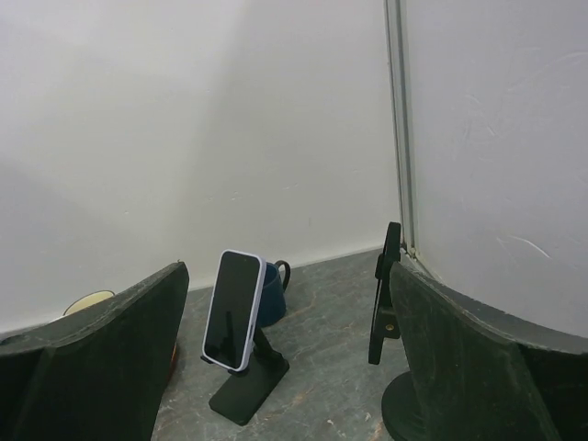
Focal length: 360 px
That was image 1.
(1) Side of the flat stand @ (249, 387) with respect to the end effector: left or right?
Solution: left
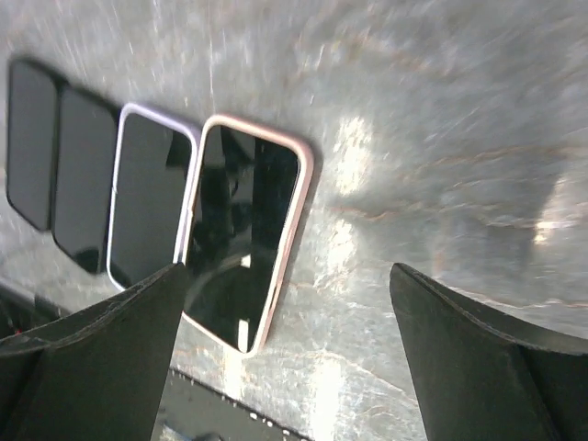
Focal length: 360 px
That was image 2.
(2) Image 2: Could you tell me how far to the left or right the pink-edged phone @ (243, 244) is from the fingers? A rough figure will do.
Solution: left by 3 centimetres
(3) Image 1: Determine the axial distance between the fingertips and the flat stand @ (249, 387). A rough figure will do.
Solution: 7 centimetres
